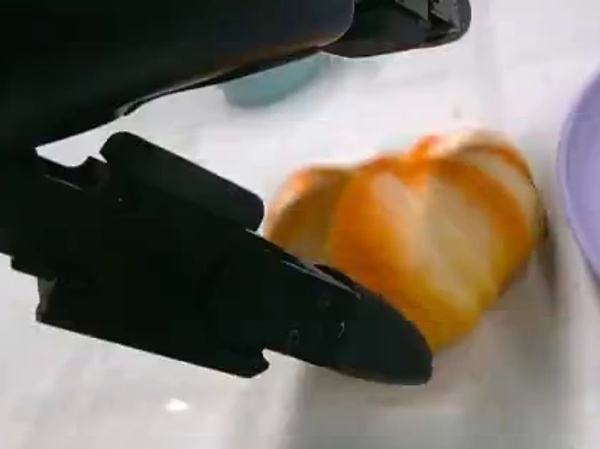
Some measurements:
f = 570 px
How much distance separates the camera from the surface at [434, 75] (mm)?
301 mm

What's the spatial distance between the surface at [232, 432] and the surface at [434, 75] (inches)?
8 in

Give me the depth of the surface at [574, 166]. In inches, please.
7 in

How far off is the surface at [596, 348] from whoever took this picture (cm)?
17 cm

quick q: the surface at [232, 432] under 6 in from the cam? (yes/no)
no

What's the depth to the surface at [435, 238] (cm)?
17 cm

